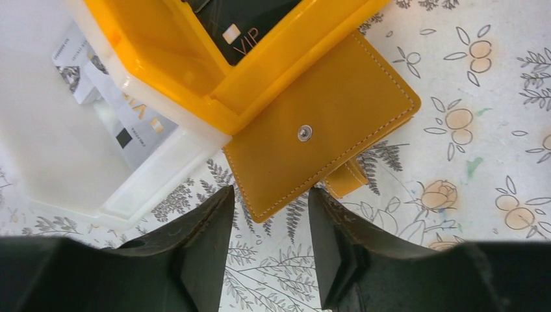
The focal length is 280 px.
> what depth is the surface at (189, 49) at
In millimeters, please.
172 mm
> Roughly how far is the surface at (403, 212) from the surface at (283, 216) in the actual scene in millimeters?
77 mm
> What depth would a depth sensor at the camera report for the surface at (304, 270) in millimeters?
194 mm
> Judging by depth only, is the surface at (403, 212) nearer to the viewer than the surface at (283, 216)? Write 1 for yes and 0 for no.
1
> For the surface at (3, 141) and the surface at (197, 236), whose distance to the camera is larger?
The surface at (3, 141)
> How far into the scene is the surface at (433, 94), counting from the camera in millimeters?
155 mm
